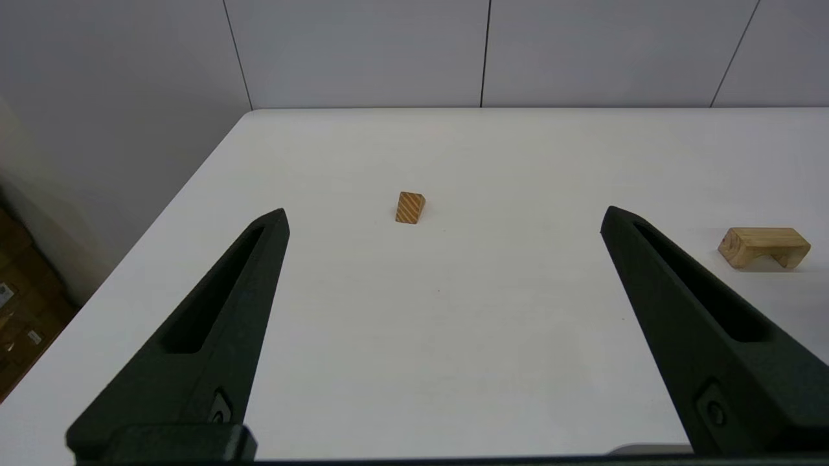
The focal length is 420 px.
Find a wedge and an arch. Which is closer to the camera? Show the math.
Wedge: pixel (409, 207), depth ~ 46.6 cm
Arch: pixel (764, 246), depth ~ 38.5 cm
Comparison: 38.5 < 46.6
Closer: arch
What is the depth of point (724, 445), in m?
0.074
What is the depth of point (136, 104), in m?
0.718
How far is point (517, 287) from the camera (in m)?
0.389
